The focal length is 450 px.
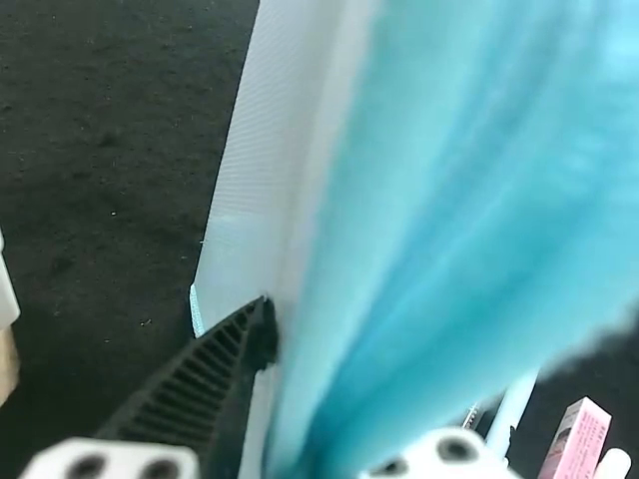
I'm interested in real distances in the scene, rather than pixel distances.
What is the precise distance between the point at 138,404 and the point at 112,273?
0.151m

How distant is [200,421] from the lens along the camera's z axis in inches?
3.34

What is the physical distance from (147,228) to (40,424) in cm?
10.2

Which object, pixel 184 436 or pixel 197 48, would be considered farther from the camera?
pixel 197 48

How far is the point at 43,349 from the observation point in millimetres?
194

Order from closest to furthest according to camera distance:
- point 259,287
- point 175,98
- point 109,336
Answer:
point 259,287 → point 109,336 → point 175,98

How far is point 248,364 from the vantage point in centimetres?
10.5

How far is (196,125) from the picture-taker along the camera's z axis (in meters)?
0.296

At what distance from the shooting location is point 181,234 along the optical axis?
0.801 ft

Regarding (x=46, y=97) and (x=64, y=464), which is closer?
(x=64, y=464)

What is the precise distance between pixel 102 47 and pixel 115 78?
0.035 metres

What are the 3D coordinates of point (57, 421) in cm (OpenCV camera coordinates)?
(-10.1, 7.4, 18.0)

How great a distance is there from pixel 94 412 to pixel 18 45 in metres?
0.250

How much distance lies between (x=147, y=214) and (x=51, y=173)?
5.6 cm

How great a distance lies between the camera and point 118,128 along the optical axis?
0.277m

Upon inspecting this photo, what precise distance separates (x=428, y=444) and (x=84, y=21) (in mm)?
365

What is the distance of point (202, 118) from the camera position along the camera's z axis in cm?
30.1

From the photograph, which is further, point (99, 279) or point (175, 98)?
point (175, 98)

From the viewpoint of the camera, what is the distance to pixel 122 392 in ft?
0.631

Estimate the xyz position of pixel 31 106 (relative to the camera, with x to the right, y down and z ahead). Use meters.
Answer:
(-0.167, -0.076, 0.270)

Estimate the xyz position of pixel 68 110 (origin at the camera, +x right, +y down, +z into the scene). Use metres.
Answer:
(-0.148, -0.075, 0.276)

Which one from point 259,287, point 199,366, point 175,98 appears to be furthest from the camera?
point 175,98

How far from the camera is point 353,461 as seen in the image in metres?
0.080
